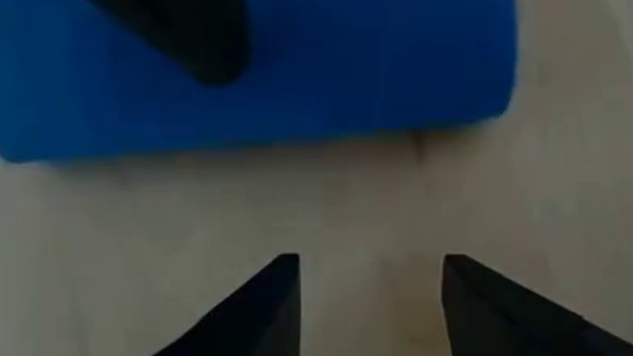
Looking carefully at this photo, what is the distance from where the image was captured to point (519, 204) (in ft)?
0.472

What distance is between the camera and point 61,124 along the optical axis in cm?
13.6

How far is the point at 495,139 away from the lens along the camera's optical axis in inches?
5.89

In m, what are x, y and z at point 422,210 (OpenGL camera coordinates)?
(0.031, -0.009, -0.148)

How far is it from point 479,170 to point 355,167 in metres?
0.036

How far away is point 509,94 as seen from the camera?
13.4cm

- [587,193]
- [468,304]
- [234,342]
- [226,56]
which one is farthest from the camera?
[587,193]

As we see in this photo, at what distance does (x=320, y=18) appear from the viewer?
0.128m

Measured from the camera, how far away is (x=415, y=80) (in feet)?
0.431

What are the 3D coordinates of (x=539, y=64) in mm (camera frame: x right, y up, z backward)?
(67, 34, -152)

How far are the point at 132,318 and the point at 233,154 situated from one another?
0.058m

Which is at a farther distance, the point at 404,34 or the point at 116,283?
the point at 116,283

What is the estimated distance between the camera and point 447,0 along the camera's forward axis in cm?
12.8

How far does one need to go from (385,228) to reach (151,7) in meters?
0.085

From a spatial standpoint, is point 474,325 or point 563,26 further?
point 563,26

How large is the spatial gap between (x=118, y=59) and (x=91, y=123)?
0.061ft

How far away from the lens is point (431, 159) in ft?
0.497

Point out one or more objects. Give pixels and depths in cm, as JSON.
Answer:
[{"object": "roll", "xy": [355, 61], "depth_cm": 13.0}]
